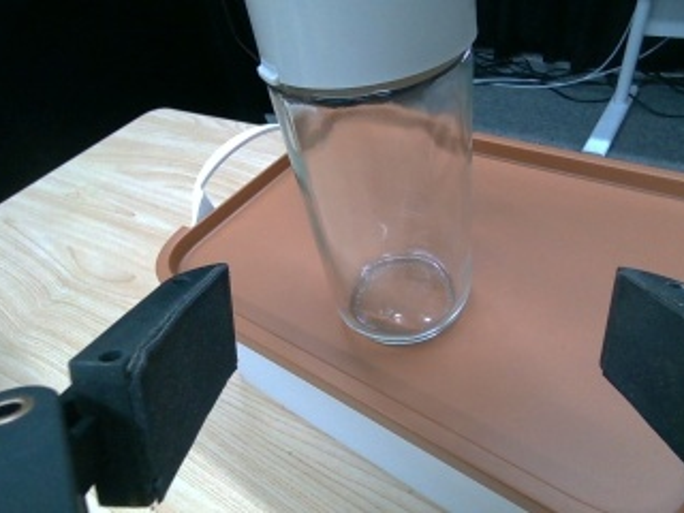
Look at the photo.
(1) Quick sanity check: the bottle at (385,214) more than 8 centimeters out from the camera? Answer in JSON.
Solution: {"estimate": true}
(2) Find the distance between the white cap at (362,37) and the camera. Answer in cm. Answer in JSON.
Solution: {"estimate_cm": 10.7}
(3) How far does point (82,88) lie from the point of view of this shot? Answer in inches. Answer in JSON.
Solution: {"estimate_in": 45.2}
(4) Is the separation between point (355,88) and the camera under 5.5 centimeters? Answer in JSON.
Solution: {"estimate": false}
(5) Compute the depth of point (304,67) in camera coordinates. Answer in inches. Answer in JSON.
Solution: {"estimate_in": 4.5}
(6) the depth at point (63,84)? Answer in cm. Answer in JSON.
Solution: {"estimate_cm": 111.6}
